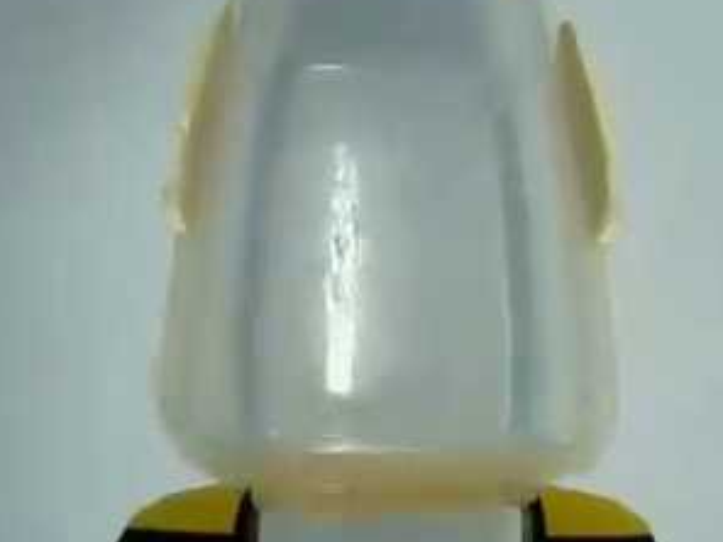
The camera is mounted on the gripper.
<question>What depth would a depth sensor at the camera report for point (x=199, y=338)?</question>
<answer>7.2 in.</answer>
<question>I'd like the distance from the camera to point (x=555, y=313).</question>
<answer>7.4 in.</answer>
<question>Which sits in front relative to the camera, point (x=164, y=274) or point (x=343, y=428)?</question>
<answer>Point (x=343, y=428).</answer>
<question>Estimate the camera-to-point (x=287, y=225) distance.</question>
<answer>7.3 in.</answer>
